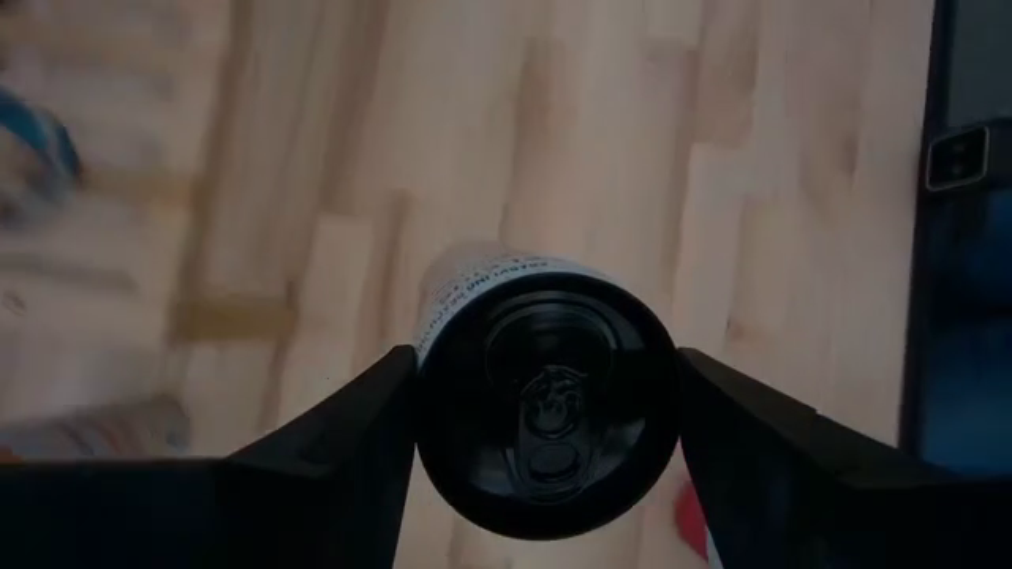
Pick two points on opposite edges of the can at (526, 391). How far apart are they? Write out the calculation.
Real size ≈ 4.8 cm
Endpoints: (418, 391), (677, 391)
Size in the image = 677 − 418 = 259 px
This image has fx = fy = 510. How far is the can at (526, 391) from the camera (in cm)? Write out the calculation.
Depth = focal length × real size ÷ size in the image = 510 × 4.8 ÷ 259 = 9.5 cm
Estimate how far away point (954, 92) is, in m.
0.422
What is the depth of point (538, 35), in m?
0.395
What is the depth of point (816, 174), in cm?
40.8
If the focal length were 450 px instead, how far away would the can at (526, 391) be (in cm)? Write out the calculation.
Depth = focal length × real size ÷ size in the image = 450 × 4.8 ÷ 259 = 8.3 cm
